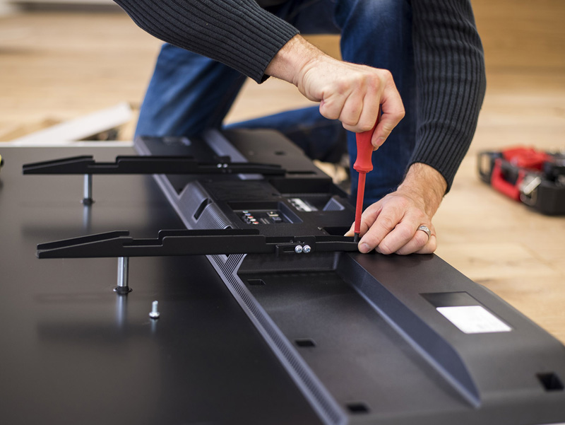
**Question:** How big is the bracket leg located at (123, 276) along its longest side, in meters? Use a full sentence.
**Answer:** At its longest, the bracket leg located at (123, 276) measures roughly 0.049 meters.

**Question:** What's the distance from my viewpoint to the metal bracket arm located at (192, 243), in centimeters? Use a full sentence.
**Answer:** The camera is separated from the metal bracket arm located at (192, 243) by 132.3 centimeters.

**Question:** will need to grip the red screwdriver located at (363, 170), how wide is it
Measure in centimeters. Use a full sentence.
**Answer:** A grasp on the red screwdriver located at (363, 170) requires a jaw opening of about 2.3 centimeters.

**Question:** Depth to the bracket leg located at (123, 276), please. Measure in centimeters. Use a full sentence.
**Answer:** Along the camera's viewing axis, the bracket leg located at (123, 276) is 134.6 centimeters out.

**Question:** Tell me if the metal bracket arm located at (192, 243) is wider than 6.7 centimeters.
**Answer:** no

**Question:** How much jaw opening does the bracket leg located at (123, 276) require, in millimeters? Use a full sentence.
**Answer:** The bracket leg located at (123, 276) has a width of 14 millimeters.

